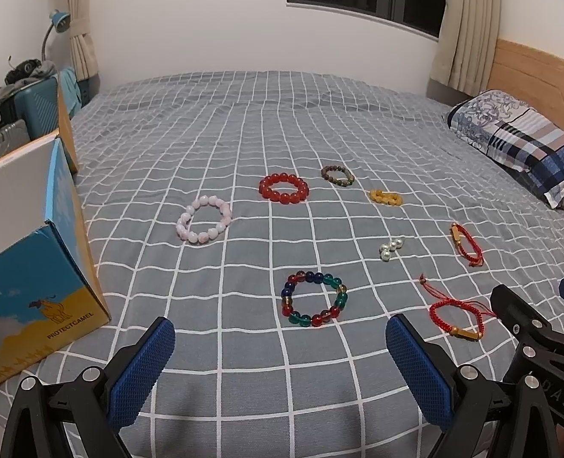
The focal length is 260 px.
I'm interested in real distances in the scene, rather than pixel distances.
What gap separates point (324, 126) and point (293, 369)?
660mm

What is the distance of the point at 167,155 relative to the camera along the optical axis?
46.0cm

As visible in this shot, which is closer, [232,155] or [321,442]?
[321,442]

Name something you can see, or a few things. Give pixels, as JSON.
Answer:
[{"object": "red bead bracelet", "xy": [284, 188]}, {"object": "multicoloured bead bracelet", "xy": [314, 299]}, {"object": "dark bead bracelet", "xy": [338, 175]}, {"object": "pink bead bracelet", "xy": [205, 219]}]

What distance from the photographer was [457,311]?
223 millimetres

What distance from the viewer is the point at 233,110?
776 mm

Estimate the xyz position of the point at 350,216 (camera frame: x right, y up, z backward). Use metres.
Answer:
(0.089, 0.017, -0.335)

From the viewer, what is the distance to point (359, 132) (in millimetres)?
683

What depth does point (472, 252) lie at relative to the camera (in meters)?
0.305

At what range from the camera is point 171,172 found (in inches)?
15.67

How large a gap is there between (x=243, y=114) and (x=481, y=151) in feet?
2.822

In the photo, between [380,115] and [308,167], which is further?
[380,115]

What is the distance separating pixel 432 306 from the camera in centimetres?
22.3

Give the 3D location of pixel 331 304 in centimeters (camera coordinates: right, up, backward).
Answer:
(4.6, -6.9, -23.1)

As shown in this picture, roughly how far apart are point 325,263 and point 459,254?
0.200 m

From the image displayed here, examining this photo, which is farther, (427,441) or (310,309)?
(310,309)

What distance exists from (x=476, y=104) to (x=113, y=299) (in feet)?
4.190

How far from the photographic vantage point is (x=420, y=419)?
13.8 centimetres
